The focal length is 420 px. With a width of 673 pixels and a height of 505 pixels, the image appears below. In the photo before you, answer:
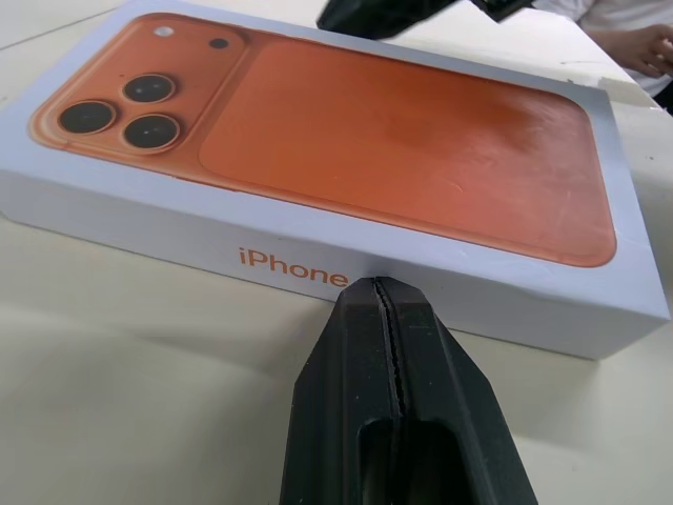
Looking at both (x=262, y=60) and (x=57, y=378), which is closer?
(x=57, y=378)

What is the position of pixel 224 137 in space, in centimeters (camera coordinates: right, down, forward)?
(-2.9, -3.1, 10.8)

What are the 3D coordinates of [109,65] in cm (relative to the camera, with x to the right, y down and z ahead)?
(-6.8, -5.7, 12.3)

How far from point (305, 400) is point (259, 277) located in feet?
0.18

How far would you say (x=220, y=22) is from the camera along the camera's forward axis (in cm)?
14.6

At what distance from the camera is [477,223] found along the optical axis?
98mm

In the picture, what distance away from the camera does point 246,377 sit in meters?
0.10

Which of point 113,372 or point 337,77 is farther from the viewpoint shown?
point 337,77

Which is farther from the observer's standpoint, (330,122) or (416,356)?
(330,122)

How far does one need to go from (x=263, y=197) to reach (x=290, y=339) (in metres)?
0.04

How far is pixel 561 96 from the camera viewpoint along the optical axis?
13.8 cm

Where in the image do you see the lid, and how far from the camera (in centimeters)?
[347, 136], 11.3 centimeters

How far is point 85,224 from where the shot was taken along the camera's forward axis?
11.5 cm

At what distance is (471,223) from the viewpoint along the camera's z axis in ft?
0.32

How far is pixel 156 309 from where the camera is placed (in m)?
0.11

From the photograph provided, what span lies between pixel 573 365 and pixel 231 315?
9.5 centimetres

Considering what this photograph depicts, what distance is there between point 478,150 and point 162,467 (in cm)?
10.9

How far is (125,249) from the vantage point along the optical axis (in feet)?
0.40
